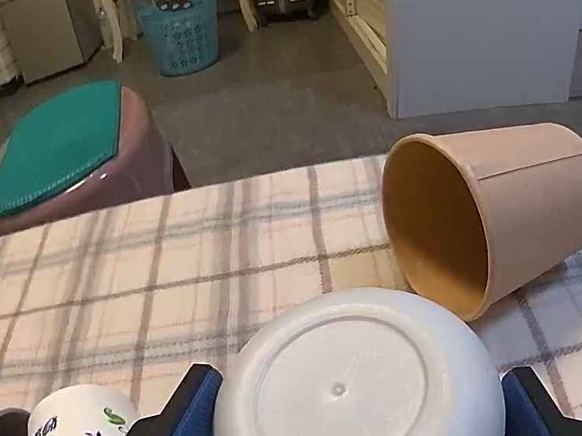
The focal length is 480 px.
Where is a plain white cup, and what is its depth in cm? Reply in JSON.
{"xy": [359, 417], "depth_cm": 9.0}
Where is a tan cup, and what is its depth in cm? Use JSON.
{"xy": [484, 211], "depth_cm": 17.7}
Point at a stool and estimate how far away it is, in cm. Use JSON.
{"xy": [144, 169], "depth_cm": 51.0}
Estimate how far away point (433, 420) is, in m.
0.086
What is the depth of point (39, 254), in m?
0.291
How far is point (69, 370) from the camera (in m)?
0.223
